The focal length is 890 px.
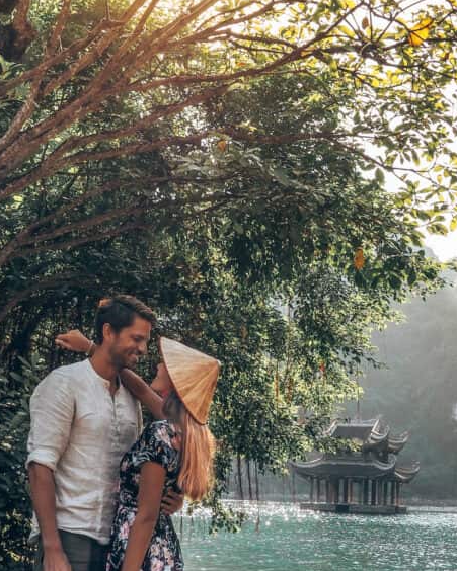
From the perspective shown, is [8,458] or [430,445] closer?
[8,458]

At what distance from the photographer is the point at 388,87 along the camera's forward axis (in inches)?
274

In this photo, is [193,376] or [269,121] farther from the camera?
[269,121]

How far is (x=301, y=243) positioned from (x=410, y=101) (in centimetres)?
138

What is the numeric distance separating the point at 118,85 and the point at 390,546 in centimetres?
1926

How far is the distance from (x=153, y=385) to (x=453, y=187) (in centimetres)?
415

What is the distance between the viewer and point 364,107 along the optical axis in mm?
7218

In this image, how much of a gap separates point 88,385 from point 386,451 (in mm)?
38207

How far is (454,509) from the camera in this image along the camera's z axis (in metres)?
43.0

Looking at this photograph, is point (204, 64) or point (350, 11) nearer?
point (350, 11)

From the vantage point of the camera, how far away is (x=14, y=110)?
757 cm

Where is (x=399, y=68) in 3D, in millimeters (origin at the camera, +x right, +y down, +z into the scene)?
(1192, -1500, 6285)

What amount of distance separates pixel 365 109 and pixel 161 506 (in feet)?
16.1

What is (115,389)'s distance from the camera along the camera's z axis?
126 inches

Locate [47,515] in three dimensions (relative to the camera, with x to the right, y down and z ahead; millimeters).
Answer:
(-608, 772, 2931)

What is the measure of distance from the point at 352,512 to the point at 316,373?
2937 cm

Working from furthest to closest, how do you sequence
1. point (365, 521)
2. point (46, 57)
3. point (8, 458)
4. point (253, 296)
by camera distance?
point (365, 521)
point (253, 296)
point (46, 57)
point (8, 458)

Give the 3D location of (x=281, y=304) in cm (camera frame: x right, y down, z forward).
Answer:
(61, 22, 1023)

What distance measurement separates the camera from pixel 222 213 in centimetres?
762

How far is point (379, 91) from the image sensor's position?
6.94m

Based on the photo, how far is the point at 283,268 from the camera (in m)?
7.62

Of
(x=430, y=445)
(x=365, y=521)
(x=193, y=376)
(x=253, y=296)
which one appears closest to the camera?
(x=193, y=376)

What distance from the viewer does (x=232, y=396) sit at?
30.0 ft
